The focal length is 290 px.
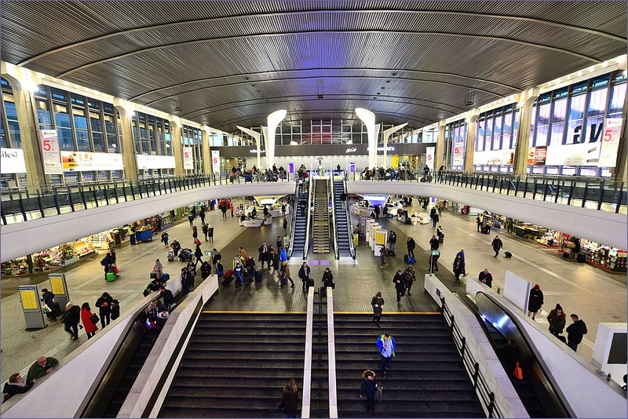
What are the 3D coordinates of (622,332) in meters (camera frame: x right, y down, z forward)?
(5.71, 2.27, 5.30)

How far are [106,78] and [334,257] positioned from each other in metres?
15.1

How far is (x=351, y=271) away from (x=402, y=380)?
19.4 ft

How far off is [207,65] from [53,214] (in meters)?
9.97

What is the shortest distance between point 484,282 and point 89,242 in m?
20.0

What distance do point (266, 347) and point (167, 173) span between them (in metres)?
26.5

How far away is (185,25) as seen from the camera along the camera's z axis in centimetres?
1054

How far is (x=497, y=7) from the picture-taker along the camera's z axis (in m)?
9.48

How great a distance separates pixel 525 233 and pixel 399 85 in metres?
13.0

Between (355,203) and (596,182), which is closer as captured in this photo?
(596,182)

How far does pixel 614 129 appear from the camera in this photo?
8.73 m

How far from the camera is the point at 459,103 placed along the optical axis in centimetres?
2347

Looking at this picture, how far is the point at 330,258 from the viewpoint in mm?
14602

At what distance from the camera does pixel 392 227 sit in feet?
71.7

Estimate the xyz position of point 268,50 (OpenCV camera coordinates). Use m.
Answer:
(-2.16, -7.47, 13.46)

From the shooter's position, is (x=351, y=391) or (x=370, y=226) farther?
(x=370, y=226)

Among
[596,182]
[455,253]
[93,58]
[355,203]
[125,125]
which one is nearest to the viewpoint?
[596,182]

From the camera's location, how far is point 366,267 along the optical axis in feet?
43.5

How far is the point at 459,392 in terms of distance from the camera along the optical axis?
6883 millimetres

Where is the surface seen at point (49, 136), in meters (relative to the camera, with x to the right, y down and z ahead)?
(-9.01, -2.50, 9.74)

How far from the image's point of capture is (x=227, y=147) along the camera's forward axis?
36.7m

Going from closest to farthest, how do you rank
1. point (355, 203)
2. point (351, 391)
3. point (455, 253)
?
point (351, 391)
point (455, 253)
point (355, 203)

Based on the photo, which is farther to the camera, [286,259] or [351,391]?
[286,259]
